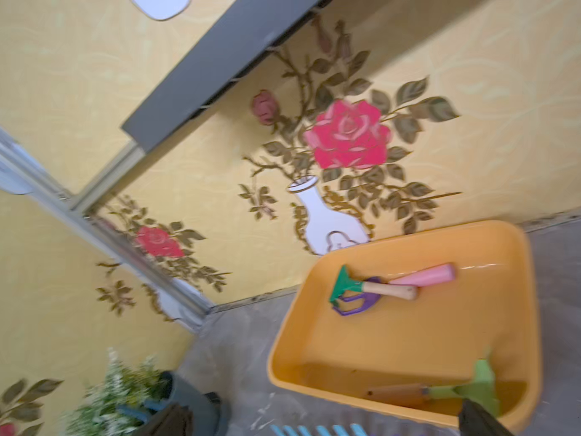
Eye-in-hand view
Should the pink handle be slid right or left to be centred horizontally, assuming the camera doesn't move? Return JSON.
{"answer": "left"}
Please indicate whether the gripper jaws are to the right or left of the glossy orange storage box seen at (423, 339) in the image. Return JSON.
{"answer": "left"}
